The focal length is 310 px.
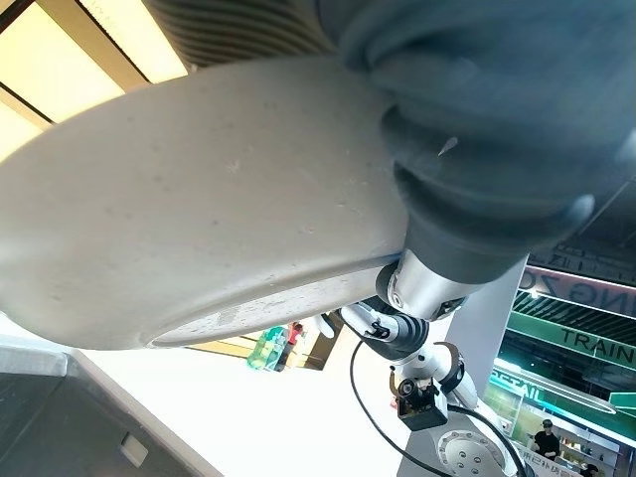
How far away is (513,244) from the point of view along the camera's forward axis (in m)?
0.063

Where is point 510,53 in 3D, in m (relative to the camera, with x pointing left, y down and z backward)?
(-0.022, -0.024, -0.036)

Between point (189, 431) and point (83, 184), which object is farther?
point (189, 431)

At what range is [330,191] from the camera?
9.1 cm

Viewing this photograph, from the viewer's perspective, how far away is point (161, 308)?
10.9 cm

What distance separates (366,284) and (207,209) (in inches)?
4.82

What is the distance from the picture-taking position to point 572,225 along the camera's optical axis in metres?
0.062

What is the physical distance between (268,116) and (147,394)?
1.687 ft

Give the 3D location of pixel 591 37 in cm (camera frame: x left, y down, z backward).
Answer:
(-2.9, -2.4, -3.3)

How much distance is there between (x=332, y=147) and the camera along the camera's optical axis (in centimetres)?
7.6

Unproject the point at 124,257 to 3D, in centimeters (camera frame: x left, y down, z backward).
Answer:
(5.4, 0.0, -8.5)

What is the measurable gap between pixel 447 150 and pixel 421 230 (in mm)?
38

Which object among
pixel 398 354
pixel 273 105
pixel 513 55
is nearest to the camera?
pixel 513 55

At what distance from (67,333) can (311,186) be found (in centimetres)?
10.9

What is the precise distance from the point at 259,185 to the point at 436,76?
0.160ft

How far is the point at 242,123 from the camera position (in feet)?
0.207

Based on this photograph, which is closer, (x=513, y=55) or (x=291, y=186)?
(x=513, y=55)

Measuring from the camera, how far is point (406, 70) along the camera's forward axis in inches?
1.62

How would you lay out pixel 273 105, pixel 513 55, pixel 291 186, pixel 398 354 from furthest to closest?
1. pixel 398 354
2. pixel 291 186
3. pixel 273 105
4. pixel 513 55

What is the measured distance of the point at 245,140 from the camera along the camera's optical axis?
6.6cm

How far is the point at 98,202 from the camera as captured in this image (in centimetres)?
7.0

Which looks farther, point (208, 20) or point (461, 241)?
point (461, 241)

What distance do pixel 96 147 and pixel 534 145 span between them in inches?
3.05
